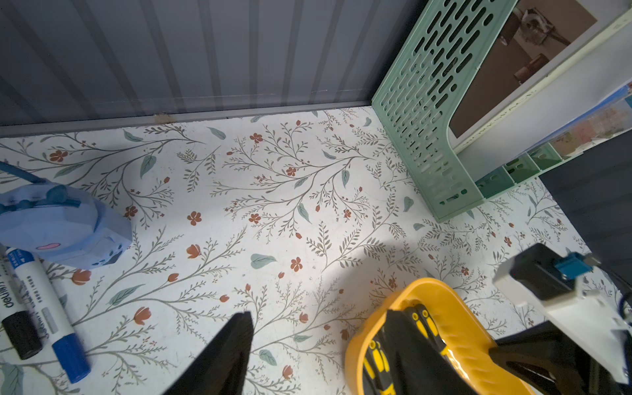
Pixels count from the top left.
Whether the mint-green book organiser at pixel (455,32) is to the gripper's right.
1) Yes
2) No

1) Yes

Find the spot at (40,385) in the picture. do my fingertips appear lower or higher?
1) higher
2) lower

1) higher

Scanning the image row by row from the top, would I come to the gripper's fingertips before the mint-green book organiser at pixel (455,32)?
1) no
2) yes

1) no

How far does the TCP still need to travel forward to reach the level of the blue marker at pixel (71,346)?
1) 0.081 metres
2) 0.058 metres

2) 0.058 metres

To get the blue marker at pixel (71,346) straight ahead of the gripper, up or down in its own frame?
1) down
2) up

1) down

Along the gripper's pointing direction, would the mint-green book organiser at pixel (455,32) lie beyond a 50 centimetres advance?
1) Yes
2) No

2) No

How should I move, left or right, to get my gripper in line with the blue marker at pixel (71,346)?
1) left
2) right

1) left

